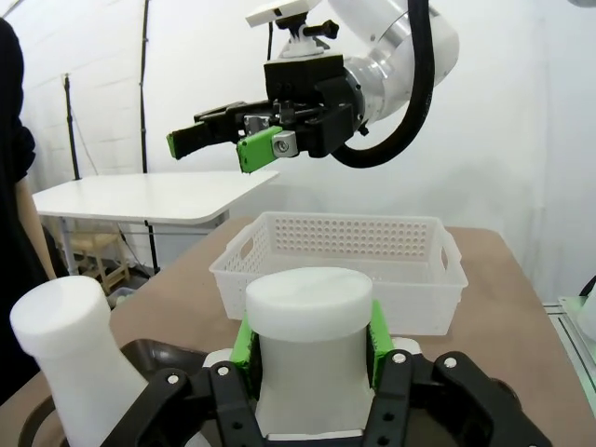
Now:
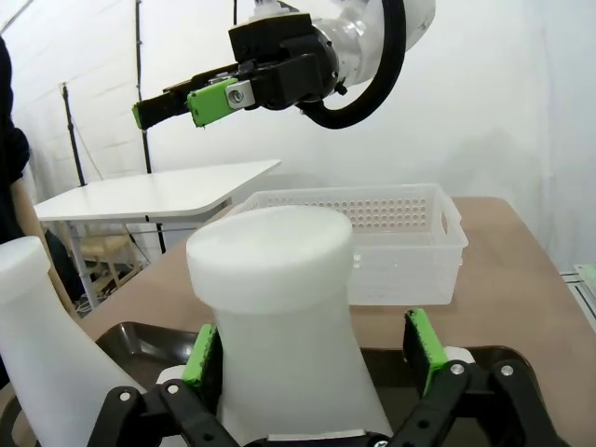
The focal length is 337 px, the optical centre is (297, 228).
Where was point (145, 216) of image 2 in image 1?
[144, 221]
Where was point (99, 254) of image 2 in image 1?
[87, 249]
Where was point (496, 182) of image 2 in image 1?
[487, 209]
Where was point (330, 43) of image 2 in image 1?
[359, 86]
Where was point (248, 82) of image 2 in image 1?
[293, 133]
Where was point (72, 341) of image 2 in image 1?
[128, 375]
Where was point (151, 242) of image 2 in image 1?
[140, 241]
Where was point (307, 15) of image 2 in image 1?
[341, 56]
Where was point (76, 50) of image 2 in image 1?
[81, 41]
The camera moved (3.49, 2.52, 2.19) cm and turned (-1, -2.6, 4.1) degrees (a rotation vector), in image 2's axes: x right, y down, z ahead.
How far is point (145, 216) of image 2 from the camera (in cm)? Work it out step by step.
Match in image 1: (144, 221)
Lens distortion: too large to triangulate
Estimated depth ≈ 88.5 cm
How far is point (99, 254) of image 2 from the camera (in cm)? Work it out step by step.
Match in image 1: (87, 249)
Lens distortion: too large to triangulate
Estimated depth ≈ 223.5 cm
